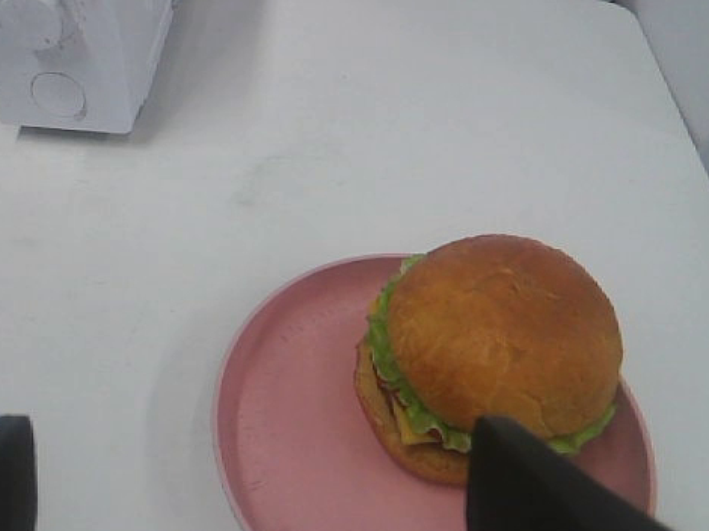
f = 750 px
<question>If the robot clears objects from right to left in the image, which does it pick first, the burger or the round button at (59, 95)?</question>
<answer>the burger</answer>
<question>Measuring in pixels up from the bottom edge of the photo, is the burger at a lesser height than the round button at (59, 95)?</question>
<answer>yes</answer>
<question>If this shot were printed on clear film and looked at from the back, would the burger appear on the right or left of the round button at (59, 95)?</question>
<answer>left</answer>
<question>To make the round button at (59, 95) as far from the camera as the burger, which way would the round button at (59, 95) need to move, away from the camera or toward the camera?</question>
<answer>toward the camera</answer>
